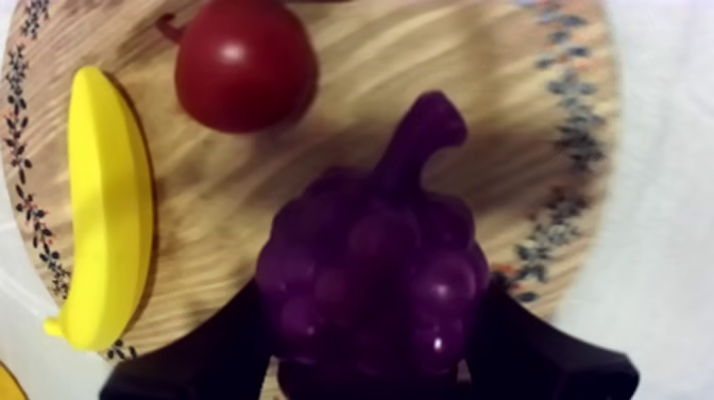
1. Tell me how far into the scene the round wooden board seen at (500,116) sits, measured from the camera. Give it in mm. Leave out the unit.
148
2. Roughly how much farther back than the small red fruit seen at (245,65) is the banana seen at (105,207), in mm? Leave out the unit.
21
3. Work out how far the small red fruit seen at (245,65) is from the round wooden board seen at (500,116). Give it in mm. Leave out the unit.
95
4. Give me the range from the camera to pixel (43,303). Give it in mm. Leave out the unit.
219
